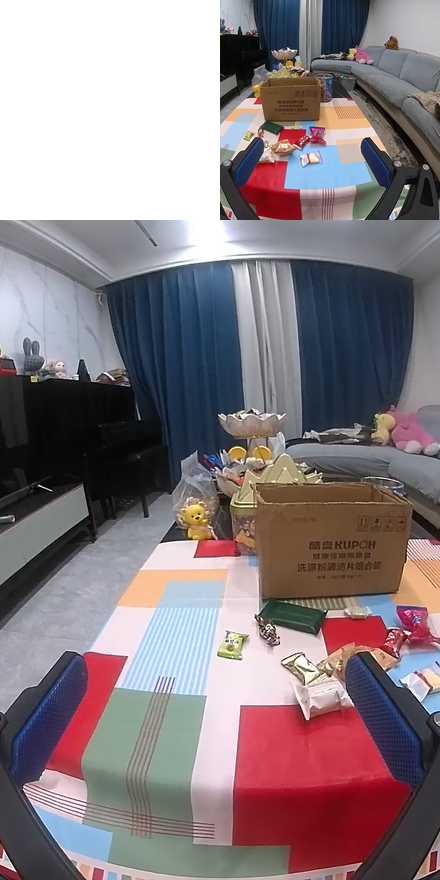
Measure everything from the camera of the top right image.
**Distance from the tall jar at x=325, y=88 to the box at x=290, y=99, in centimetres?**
Roughly 24.4 cm

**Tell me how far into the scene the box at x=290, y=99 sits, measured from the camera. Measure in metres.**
Roughly 0.436 m

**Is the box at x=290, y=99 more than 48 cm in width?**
No

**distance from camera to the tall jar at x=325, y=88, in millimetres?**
Roughly 618 mm

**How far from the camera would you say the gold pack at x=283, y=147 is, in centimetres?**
Roughly 30.9 cm

